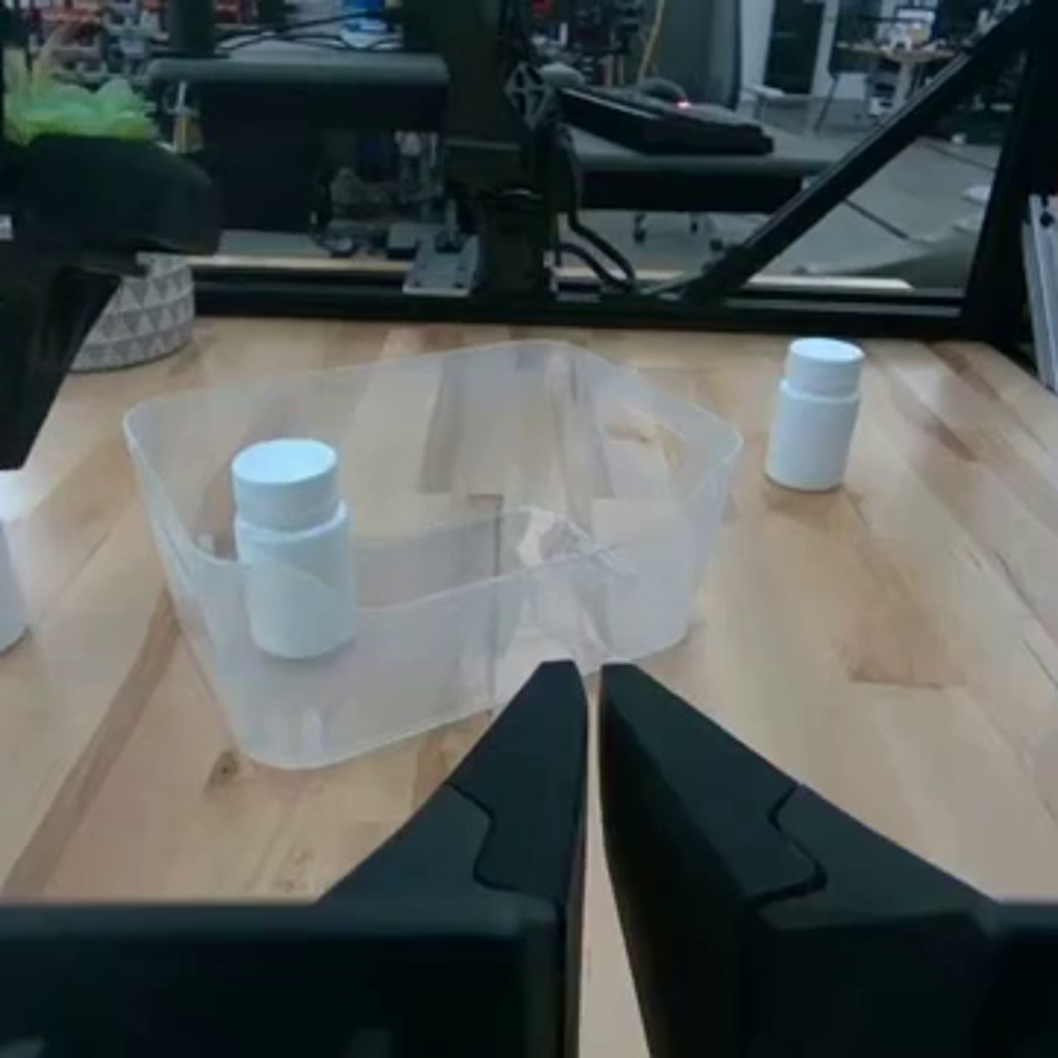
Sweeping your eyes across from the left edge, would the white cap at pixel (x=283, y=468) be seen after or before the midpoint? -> before
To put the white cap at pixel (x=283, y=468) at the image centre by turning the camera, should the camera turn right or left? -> left
